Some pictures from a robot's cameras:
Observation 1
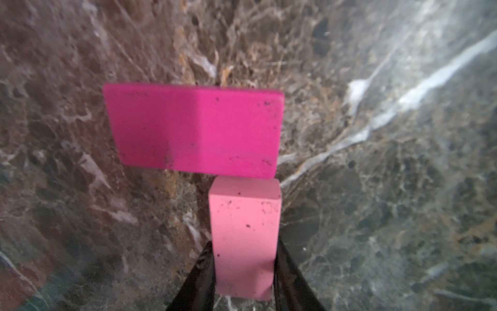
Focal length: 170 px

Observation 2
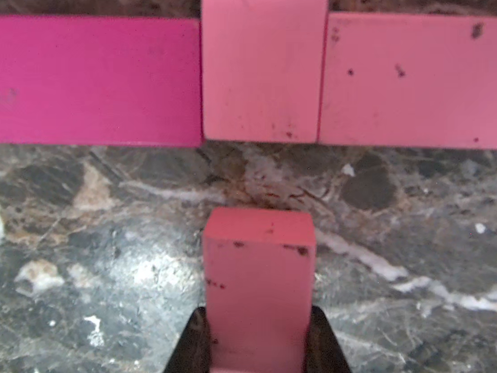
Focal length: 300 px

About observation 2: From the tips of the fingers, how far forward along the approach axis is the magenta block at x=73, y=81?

Moving straight along its axis, the tool tip reaches the level of the magenta block at x=73, y=81 after 0.4 inches.

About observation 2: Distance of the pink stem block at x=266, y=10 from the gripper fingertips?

Measured from the fingertips, the pink stem block at x=266, y=10 is 3.3 inches away.

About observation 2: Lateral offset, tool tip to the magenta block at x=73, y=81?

Measured left/right from the fingertips, the magenta block at x=73, y=81 sits 1.7 inches to the left.

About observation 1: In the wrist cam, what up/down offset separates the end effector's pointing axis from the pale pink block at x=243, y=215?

On the wrist cam picture, the pale pink block at x=243, y=215 is away from where the fingers aim, vertically, by 1.4 inches up.

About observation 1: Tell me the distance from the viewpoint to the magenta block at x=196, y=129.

From where the picture was taken, the magenta block at x=196, y=129 is about 2.3 inches away.

